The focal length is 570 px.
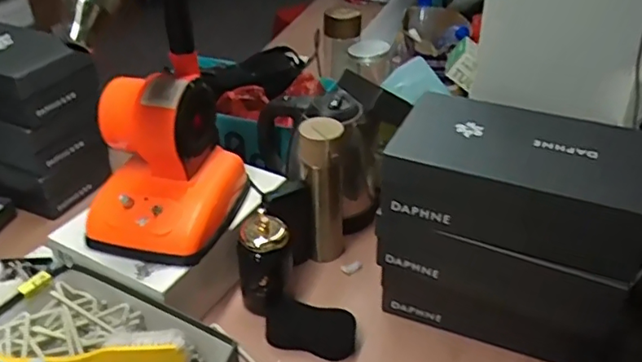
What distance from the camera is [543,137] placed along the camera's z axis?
2.206ft

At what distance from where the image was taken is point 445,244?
0.70 m

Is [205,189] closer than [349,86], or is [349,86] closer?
[205,189]

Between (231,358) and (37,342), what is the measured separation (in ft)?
0.82

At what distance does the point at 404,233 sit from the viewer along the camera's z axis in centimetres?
71.7

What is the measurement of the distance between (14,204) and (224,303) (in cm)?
46.7

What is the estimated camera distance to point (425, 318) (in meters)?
0.80

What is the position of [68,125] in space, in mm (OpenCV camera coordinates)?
(-435, -95, 975)

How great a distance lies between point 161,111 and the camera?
732 millimetres

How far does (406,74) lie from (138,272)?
66.7 cm

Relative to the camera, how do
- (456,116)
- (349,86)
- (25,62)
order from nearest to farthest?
(456,116) < (25,62) < (349,86)

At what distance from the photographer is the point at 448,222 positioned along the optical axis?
673 mm

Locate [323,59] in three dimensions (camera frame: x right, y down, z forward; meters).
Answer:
(0.005, -0.281, 1.314)

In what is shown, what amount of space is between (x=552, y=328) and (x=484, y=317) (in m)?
0.08

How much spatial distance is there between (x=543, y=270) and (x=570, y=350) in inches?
6.42

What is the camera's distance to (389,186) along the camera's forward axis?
683 mm

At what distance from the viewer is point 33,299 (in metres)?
0.77

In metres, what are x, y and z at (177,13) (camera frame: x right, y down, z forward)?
(-0.188, -0.219, 0.741)

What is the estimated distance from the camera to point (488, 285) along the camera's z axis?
0.70 metres

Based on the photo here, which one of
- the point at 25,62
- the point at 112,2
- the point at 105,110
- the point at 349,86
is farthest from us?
the point at 349,86

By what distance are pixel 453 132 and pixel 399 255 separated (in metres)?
0.17

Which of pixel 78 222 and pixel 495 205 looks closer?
pixel 495 205

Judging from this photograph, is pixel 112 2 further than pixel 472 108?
No
